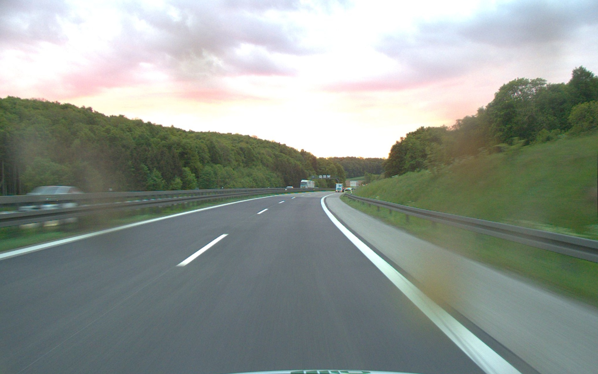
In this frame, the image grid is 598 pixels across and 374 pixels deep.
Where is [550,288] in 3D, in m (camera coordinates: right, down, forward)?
(3.77, 1.52, 7.67)

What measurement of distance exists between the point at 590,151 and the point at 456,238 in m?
8.70

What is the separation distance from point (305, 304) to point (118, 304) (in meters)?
2.38

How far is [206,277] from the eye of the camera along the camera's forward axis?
842cm

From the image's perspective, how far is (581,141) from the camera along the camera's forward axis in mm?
22514

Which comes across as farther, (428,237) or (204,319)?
(428,237)

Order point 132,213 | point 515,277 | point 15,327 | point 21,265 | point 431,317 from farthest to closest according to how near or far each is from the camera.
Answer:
1. point 132,213
2. point 21,265
3. point 515,277
4. point 431,317
5. point 15,327

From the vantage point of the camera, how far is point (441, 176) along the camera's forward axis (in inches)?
1368

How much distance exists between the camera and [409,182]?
1755 inches

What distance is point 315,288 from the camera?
773cm

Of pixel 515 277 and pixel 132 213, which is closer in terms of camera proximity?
pixel 515 277

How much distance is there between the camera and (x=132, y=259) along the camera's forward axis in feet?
33.8

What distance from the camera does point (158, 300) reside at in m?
6.65

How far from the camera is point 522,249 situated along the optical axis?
9903 mm

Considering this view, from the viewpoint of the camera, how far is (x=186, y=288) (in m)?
7.45

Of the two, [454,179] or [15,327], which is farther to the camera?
[454,179]

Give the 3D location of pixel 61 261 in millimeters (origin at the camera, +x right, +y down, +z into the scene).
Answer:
(-4755, 1452, 9879)

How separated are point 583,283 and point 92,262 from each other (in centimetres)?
861

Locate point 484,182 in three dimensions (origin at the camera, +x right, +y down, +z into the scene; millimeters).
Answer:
(8909, -79, 24754)

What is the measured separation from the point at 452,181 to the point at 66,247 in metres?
23.5

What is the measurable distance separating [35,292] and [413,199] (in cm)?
2899

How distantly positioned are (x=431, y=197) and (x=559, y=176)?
41.6 ft

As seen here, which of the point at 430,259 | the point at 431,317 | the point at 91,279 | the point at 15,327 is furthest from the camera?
the point at 430,259
